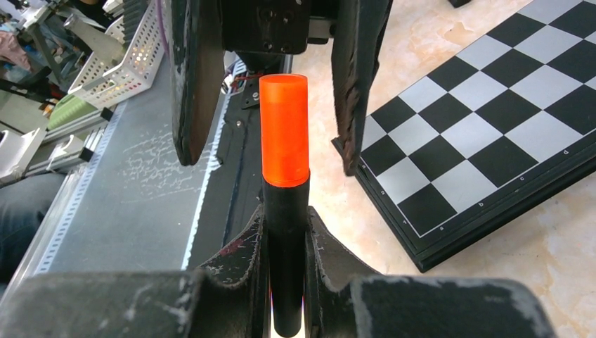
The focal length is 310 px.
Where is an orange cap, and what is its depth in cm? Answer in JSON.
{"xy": [282, 87], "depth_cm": 8.5}
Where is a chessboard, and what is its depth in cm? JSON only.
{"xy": [478, 142], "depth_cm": 26.1}
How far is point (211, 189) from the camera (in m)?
0.445
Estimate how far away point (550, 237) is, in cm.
23.7
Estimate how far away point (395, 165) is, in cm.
28.9
